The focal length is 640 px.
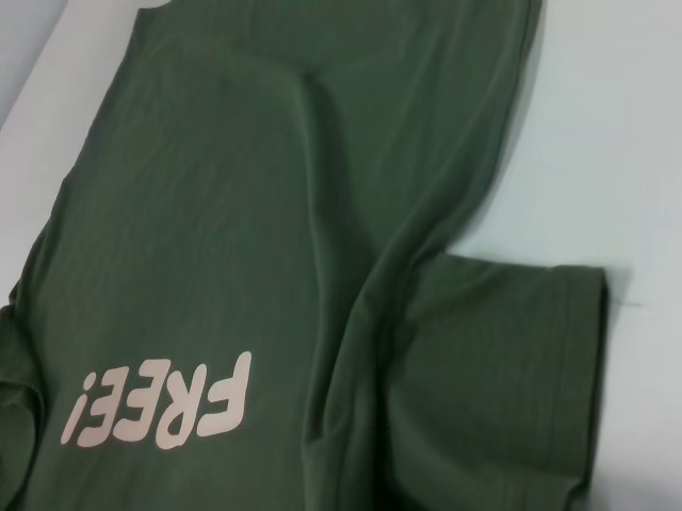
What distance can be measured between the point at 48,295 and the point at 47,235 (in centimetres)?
8.1

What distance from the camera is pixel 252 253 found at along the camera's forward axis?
423mm

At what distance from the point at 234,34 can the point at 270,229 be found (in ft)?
0.905

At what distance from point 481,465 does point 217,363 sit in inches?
7.47

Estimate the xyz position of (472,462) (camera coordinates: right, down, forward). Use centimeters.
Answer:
(5.0, 8.1, 25.7)

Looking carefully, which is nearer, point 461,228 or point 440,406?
point 440,406

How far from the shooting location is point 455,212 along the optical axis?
12.85 inches

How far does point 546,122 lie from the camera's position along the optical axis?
0.325m

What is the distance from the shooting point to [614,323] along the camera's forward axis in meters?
0.254

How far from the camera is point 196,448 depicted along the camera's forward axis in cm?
36.5

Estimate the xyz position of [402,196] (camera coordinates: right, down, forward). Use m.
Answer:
(0.031, -0.034, 0.358)

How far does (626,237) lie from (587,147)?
0.055m

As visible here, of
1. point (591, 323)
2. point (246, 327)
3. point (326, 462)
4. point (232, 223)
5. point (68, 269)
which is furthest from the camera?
point (68, 269)

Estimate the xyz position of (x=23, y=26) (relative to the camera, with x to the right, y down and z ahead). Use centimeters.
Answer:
(-51.9, -37.3, 104.6)

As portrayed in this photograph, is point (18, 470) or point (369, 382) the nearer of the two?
point (369, 382)

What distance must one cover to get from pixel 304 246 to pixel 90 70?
59.7 cm

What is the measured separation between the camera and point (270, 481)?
319 millimetres

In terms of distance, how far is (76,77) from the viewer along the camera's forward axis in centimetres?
87.1

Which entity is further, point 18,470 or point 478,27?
point 18,470

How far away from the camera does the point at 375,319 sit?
1.043 feet

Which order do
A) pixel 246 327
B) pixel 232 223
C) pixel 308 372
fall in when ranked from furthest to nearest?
pixel 232 223
pixel 246 327
pixel 308 372

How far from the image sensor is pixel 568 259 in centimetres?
28.0

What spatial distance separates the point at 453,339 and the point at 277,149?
0.229 metres
